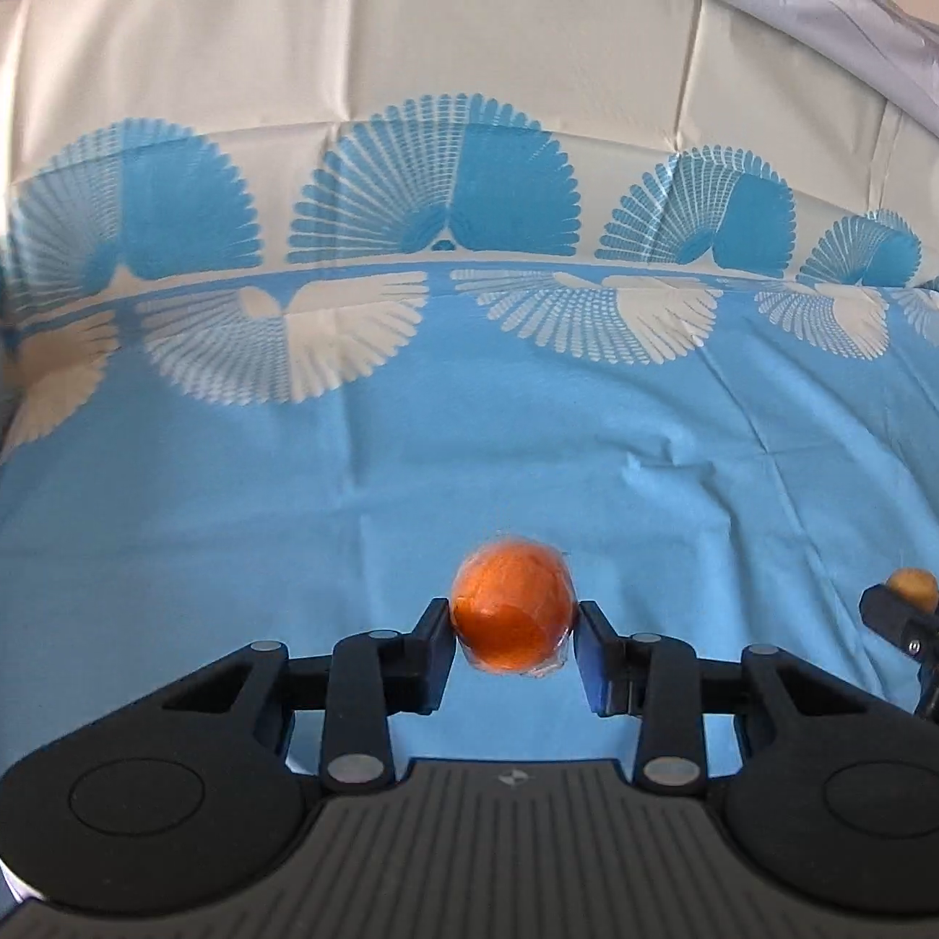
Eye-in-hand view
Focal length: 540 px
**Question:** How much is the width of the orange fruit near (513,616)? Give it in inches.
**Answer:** 1.3 in.

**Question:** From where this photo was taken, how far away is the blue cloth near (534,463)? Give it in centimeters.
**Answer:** 37.0 cm.

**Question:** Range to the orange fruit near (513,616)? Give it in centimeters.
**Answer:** 12.8 cm.

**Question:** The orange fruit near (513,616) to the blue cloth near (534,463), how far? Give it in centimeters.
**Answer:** 24.6 cm.

